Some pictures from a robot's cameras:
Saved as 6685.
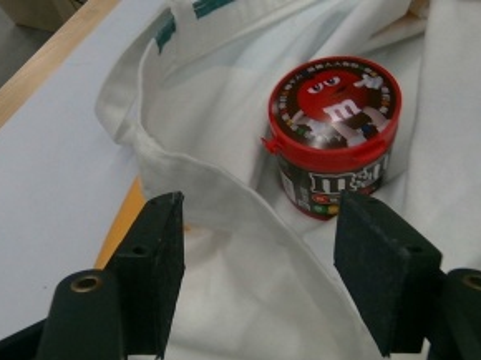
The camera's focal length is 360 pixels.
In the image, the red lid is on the right.
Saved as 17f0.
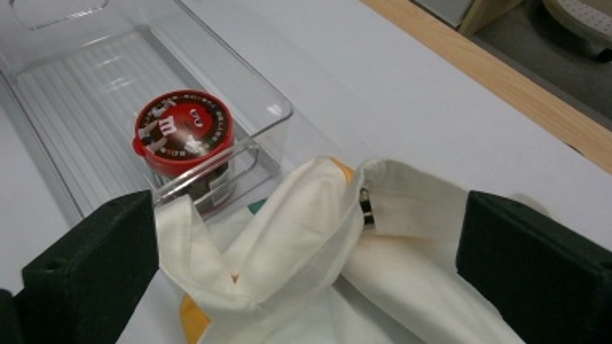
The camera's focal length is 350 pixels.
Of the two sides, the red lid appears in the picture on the left.
